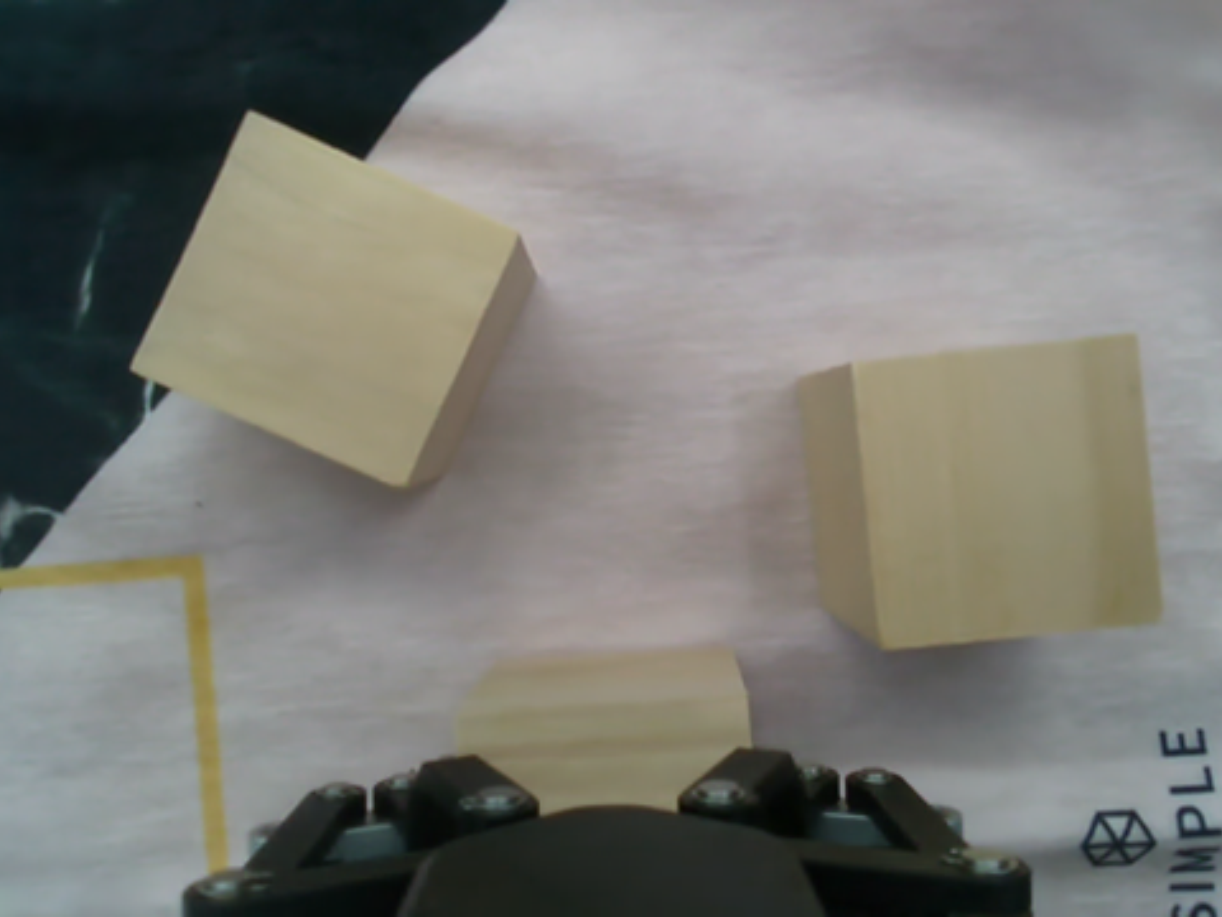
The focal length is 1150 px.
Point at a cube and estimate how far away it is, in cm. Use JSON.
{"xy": [607, 727], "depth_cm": 21.7}
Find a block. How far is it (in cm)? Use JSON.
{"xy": [347, 294], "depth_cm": 23.4}
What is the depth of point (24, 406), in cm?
29.0
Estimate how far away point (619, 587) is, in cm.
29.4
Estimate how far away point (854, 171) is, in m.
0.29
